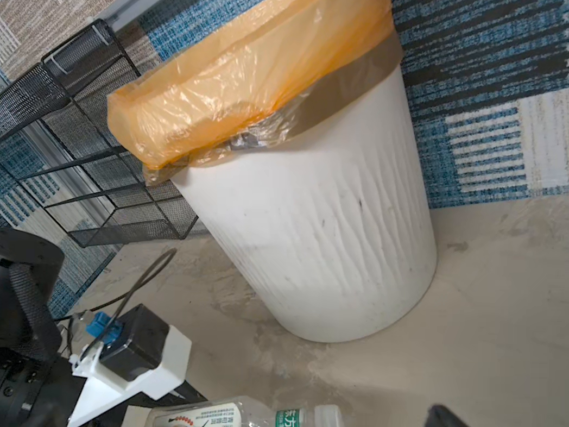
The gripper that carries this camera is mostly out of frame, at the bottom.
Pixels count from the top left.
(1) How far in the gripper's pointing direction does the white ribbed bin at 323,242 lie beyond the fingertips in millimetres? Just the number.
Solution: 200
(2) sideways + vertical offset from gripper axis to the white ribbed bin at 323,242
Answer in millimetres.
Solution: 67 to the right, 69 down
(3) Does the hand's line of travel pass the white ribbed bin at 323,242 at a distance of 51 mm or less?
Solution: No
